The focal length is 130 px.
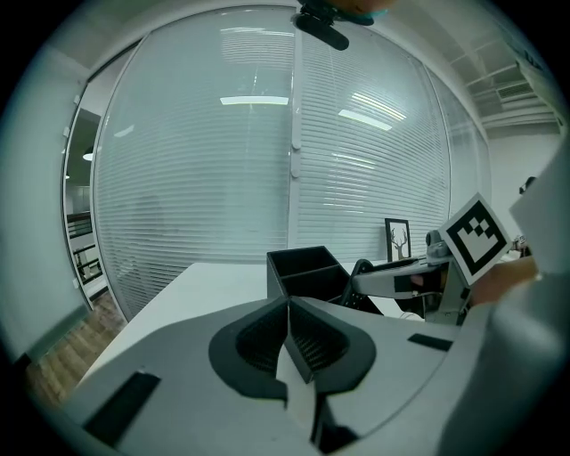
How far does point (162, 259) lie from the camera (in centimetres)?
45.0

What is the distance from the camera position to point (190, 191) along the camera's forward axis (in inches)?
16.49

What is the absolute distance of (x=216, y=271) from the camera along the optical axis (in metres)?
0.420

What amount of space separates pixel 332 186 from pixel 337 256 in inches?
11.30

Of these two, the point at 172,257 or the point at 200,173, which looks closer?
the point at 200,173

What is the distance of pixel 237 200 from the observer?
448 millimetres

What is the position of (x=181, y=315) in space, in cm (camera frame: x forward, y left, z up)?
(22.0, 23.2, -19.3)

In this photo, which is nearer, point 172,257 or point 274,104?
point 274,104

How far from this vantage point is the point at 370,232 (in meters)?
0.535

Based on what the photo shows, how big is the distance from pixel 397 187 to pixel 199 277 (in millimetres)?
884

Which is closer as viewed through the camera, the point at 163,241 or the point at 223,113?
the point at 223,113

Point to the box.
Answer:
(307, 272)

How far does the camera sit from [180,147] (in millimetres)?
379

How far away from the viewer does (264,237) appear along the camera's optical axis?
1.588 ft

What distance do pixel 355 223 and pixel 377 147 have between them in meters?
0.351

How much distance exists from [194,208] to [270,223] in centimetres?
28.6

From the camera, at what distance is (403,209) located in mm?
538

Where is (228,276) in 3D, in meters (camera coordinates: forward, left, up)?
(0.395, 0.185, -0.153)
